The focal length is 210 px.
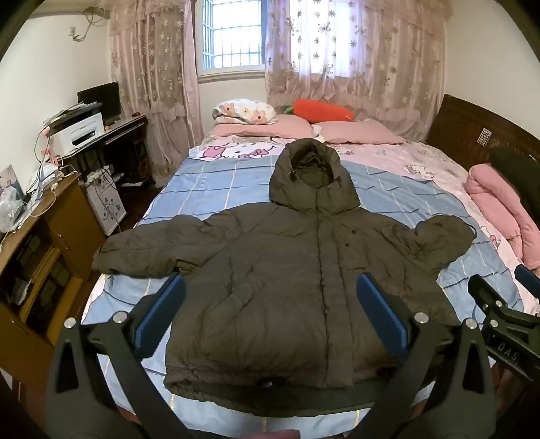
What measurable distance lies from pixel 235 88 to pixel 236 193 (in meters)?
1.166

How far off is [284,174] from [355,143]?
0.853 metres

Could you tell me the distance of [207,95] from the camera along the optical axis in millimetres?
1435

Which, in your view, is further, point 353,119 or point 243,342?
point 353,119

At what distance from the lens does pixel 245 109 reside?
3.911 ft

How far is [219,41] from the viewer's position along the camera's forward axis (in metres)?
1.267

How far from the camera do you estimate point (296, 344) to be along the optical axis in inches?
11.03

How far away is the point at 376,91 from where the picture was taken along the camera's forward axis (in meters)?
1.316

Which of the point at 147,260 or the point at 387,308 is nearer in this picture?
the point at 387,308

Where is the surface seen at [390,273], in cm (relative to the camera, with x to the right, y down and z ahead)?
(27.6, 13.6, 40.6)

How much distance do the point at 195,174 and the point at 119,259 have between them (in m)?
0.539

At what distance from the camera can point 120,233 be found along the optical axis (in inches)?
19.22

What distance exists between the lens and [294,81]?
4.356ft

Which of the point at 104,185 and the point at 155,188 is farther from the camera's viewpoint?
the point at 155,188

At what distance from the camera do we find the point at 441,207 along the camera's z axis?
0.643 meters

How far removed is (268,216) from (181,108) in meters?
1.368

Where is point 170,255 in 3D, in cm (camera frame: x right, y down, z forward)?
(-21.7, 8.9, 40.6)

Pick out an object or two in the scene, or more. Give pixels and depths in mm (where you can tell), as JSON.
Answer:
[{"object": "wooden cabinet", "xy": [41, 243]}, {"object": "dark olive hooded puffer jacket", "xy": [287, 270], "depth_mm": 425}, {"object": "blue checked sheet", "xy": [209, 189], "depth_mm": 743}, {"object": "orange carrot plush", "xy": [321, 110], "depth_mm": 1369}]
